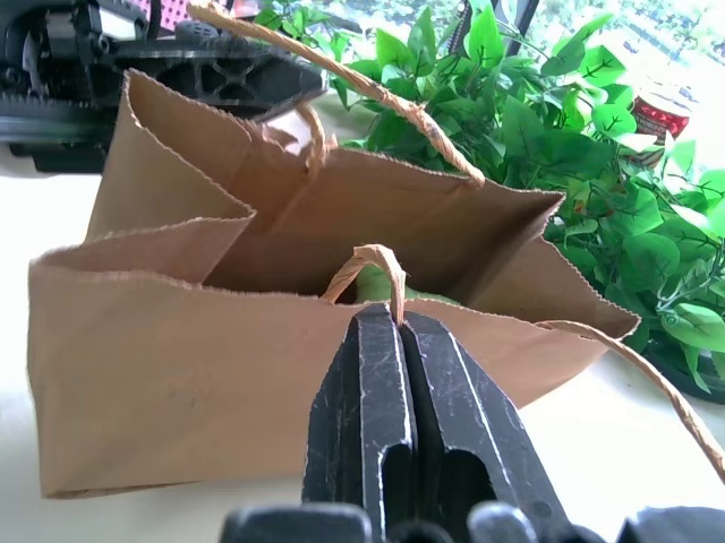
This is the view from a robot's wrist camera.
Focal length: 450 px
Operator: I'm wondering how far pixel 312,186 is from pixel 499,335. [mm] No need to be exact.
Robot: 93 millimeters
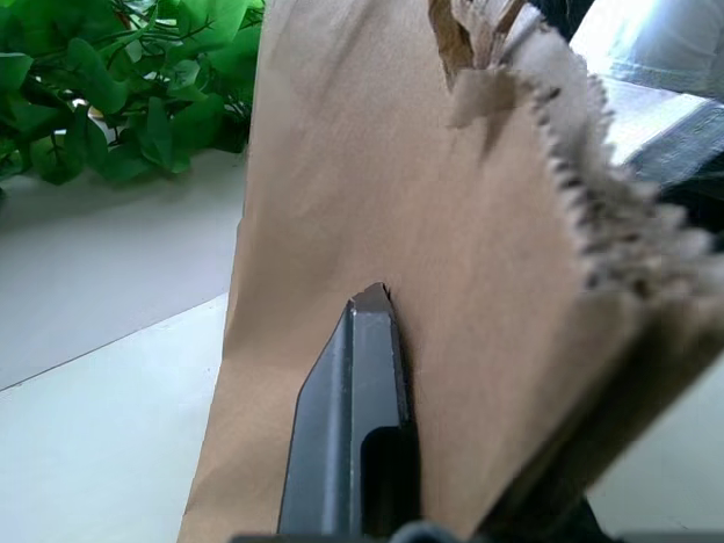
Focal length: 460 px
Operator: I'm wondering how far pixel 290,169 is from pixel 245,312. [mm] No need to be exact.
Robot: 53 millimeters
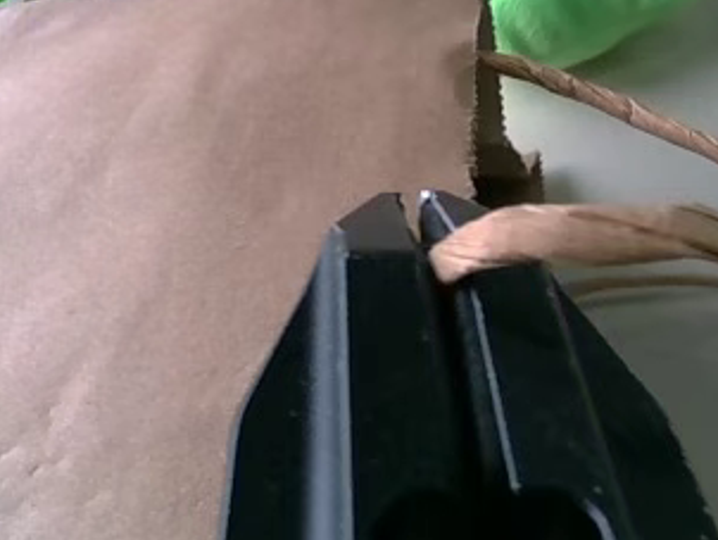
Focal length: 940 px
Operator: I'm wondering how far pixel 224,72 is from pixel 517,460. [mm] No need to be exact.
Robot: 136 millimeters
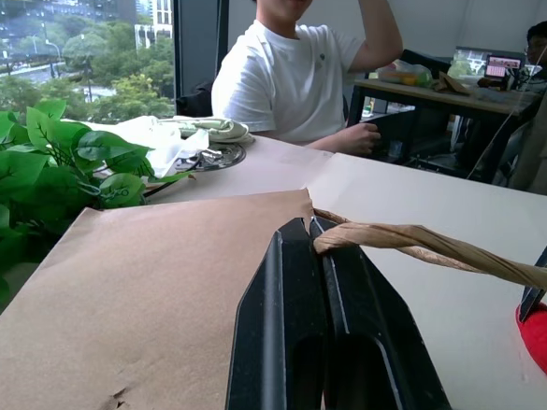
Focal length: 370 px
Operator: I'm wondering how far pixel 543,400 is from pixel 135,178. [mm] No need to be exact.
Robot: 429 millimeters
